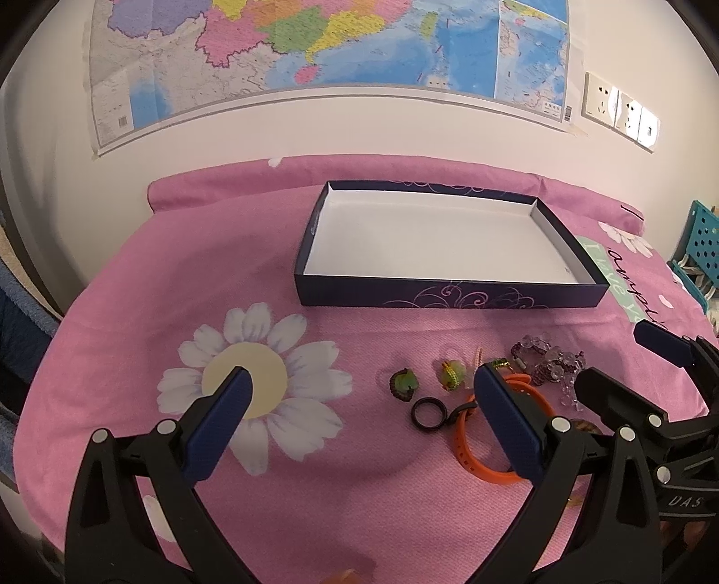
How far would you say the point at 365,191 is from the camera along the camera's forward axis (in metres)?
0.337

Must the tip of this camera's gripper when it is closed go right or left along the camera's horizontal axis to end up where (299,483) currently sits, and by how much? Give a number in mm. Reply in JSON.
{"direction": "left", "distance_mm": 34}

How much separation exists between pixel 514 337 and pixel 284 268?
20.9 centimetres

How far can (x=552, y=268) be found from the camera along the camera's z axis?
25.5 centimetres

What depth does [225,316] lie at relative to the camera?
0.681 feet

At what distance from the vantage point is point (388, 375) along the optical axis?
174 millimetres

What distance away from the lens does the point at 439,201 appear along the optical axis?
1.105ft

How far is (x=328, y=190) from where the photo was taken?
0.333m

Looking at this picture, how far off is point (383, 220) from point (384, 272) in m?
0.089

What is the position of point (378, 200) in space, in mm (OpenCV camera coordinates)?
(21, -114, 338)

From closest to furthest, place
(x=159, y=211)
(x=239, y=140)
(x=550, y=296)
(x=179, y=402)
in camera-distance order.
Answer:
(x=179, y=402)
(x=550, y=296)
(x=239, y=140)
(x=159, y=211)

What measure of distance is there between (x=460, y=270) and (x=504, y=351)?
93 millimetres

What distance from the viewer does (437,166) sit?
1.238 ft

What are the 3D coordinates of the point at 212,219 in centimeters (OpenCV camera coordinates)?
(-20.0, -9.3, 32.3)

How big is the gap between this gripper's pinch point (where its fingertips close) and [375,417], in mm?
47

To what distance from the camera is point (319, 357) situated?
0.183 meters

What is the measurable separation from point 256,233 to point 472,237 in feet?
0.801

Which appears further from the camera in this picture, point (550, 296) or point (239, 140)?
point (239, 140)

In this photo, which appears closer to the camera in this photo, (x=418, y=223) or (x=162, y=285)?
(x=162, y=285)

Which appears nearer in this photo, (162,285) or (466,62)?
(162,285)

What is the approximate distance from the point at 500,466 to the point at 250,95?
511mm

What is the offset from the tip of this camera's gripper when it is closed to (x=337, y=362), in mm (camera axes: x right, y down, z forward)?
(-16, 14, 50)

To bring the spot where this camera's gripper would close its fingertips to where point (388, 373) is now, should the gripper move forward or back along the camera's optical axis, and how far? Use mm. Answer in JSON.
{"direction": "forward", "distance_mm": 44}

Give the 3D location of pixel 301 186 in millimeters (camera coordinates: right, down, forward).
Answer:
(-93, -158, 395)

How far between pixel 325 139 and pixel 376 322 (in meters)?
0.311

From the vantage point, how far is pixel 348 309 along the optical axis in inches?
8.47

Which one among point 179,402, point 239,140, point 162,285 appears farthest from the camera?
point 239,140
